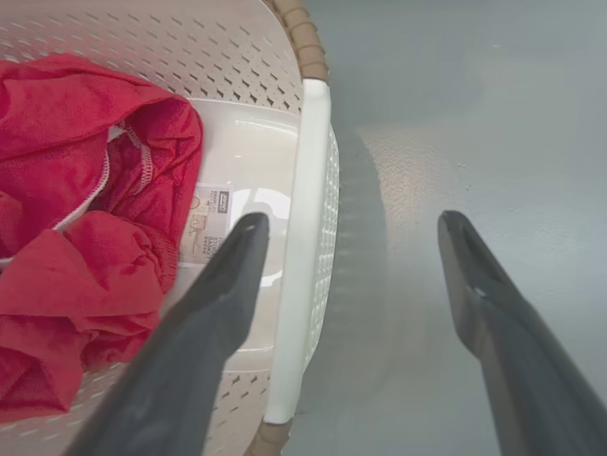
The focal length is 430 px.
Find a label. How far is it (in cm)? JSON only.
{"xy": [210, 210], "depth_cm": 26.9}
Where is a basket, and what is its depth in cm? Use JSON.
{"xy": [155, 3], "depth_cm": 20.2}
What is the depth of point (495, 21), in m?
0.31
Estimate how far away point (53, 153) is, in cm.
21.7
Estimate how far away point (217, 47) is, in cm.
22.6
